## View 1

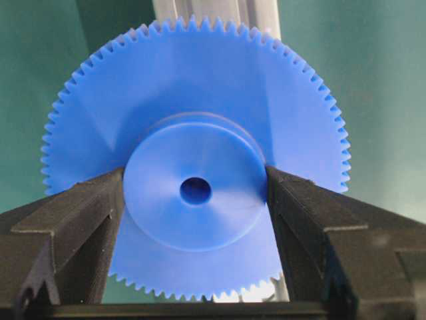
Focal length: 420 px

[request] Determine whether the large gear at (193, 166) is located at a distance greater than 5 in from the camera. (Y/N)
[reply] Y
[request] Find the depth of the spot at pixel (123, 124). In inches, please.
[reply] 6.5 in
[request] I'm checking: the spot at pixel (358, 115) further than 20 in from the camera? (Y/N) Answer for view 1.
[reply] N
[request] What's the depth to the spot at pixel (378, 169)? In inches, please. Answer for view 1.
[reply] 10.3 in
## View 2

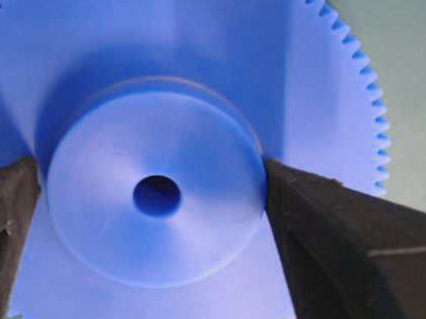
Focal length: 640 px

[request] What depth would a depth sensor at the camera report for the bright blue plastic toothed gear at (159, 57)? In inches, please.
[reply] 6.2 in
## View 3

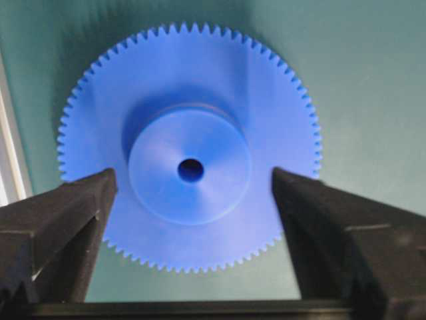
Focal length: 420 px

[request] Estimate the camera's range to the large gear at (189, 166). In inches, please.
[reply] 8.0 in
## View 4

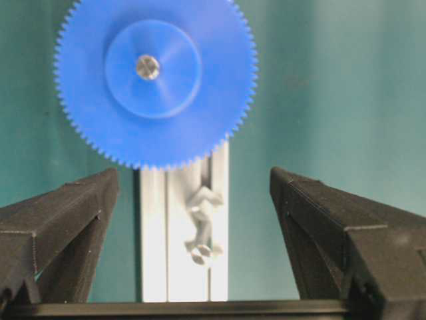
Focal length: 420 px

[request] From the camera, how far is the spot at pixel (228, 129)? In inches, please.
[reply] 10.3 in
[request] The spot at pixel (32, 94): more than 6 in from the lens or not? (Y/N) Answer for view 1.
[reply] Y
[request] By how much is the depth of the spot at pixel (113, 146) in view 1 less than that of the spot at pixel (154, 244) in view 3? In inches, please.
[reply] 2.0 in
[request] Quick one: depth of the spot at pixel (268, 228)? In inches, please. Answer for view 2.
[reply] 7.0 in
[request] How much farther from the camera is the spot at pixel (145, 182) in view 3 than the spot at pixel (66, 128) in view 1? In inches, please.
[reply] 1.2 in
